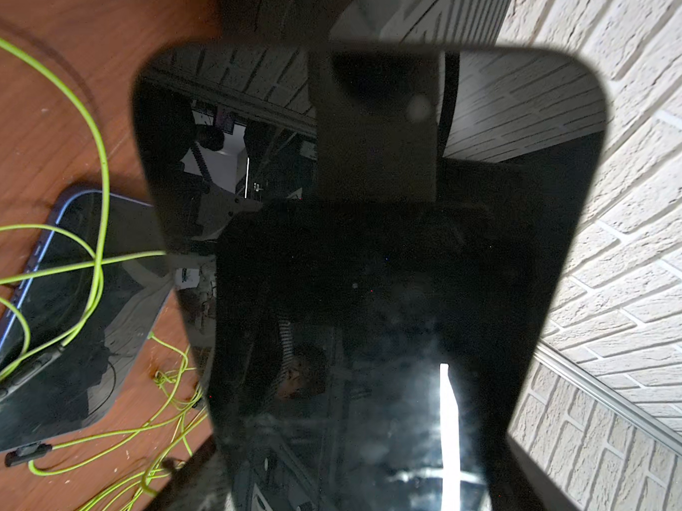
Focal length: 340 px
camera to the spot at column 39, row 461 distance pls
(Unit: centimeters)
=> 23.4 cm
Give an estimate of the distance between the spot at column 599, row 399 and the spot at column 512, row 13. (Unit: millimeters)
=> 787 mm
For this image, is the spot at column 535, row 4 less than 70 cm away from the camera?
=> yes
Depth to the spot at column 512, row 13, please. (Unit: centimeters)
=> 35.6 cm
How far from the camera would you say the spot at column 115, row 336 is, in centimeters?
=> 21.4 cm
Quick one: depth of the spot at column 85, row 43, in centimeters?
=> 13.3 cm
